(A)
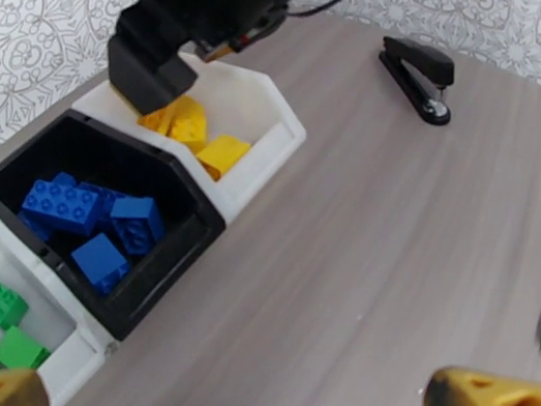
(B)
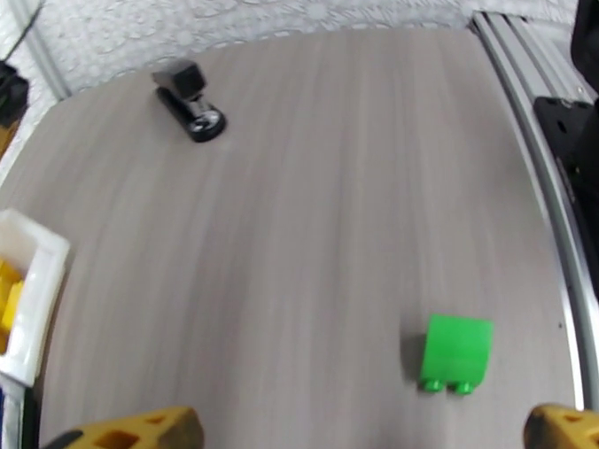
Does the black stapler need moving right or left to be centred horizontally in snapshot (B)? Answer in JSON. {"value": "right"}
